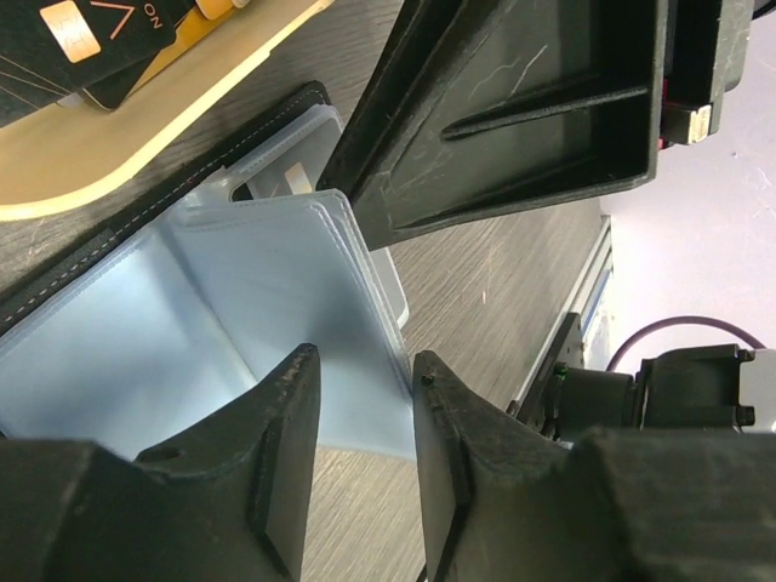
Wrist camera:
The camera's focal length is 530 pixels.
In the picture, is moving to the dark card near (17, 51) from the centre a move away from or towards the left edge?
towards
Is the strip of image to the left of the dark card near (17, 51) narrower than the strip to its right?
yes
